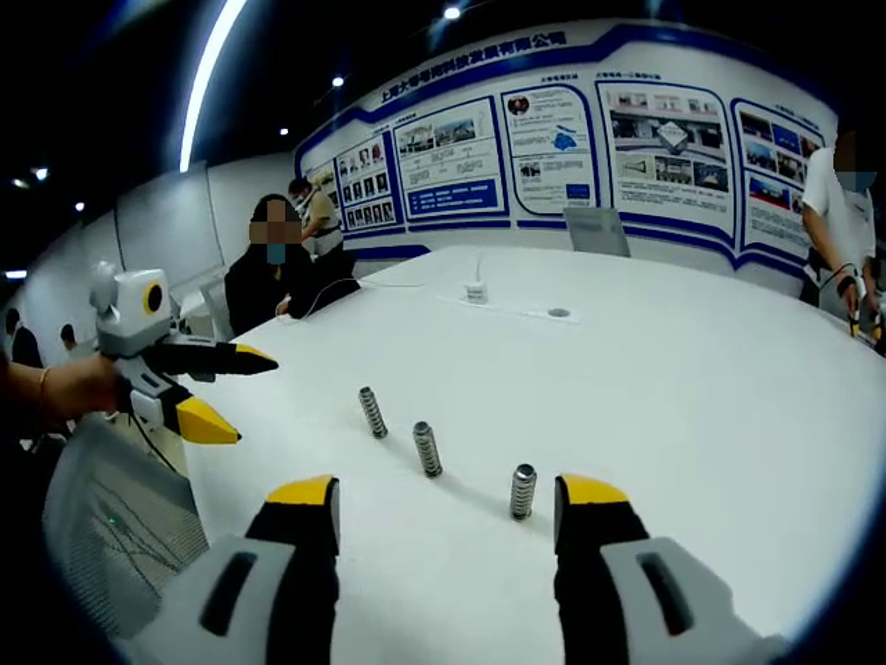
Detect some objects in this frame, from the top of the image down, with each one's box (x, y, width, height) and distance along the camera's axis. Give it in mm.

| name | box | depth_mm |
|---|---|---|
| blue white display board | [501, 83, 97, 133] | 1685 |
| blue white display board | [395, 98, 113, 124] | 2241 |
| blue white display board | [335, 133, 64, 98] | 2915 |
| gray mesh chair | [563, 208, 67, 50] | 1253 |
| gray mesh chair | [199, 276, 36, 65] | 1033 |
| metal spring | [359, 387, 29, 52] | 265 |
| metal spring | [413, 421, 30, 57] | 213 |
| metal spring | [509, 464, 28, 56] | 161 |

